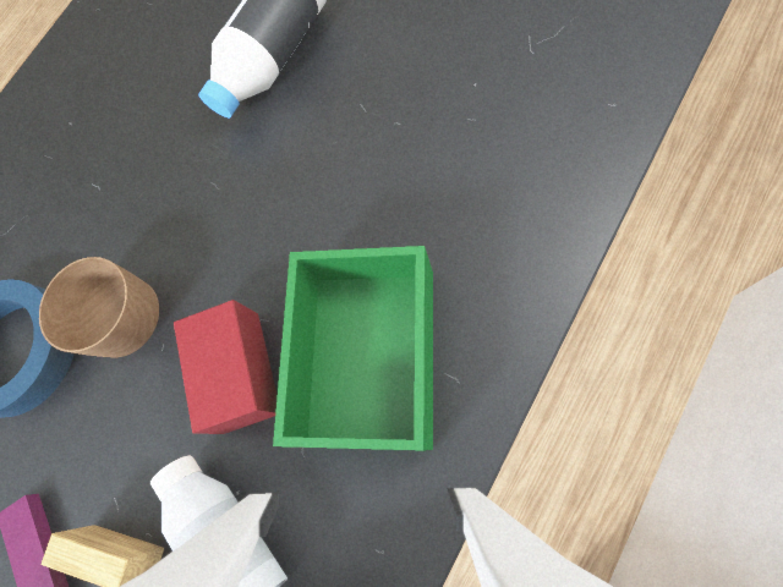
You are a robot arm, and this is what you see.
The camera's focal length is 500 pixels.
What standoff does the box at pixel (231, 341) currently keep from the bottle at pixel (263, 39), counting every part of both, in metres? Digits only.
0.17
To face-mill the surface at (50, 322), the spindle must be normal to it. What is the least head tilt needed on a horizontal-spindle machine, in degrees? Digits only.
2
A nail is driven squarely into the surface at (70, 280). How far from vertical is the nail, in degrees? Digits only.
87
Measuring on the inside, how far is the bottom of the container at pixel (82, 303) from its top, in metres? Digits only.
0.04
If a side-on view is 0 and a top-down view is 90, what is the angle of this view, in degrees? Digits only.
70
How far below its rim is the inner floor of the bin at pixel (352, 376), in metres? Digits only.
0.05
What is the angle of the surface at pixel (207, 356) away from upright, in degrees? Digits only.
90
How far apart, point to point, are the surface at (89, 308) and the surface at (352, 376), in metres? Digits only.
0.23
